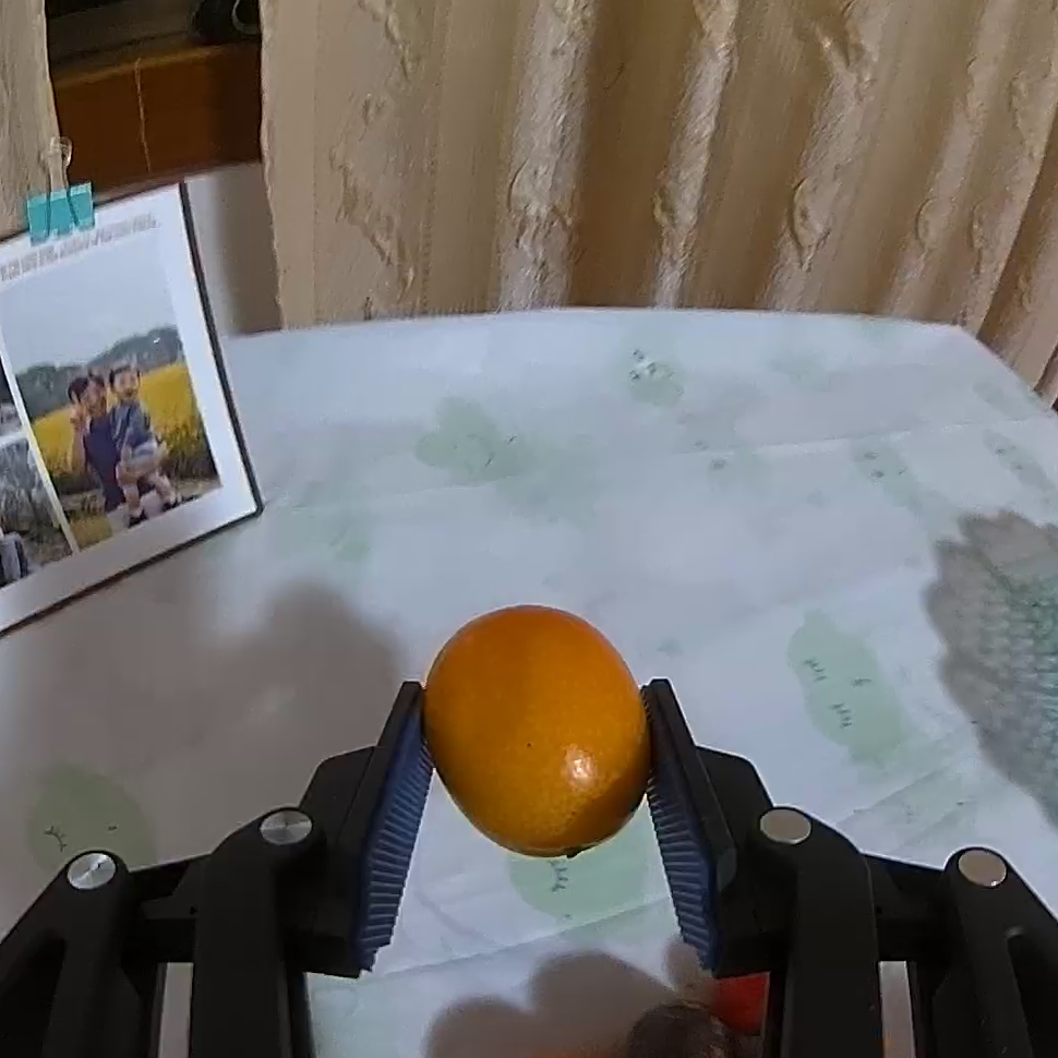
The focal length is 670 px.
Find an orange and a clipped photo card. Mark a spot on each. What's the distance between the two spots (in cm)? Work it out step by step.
Orange: at (532, 711), depth ≈ 9.9 cm
Clipped photo card: at (11, 431), depth ≈ 18.9 cm
Gap across the image ≈ 20.2 cm
Depth gap = 18.9 − 9.9 = 9.0 cm
Straight-line distance = √(gap across the image² + depth gap²) = √(20.2² + 9.0²) = 22.1 cm
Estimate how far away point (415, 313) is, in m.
0.594
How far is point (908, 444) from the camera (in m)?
0.367
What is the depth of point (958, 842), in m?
0.191
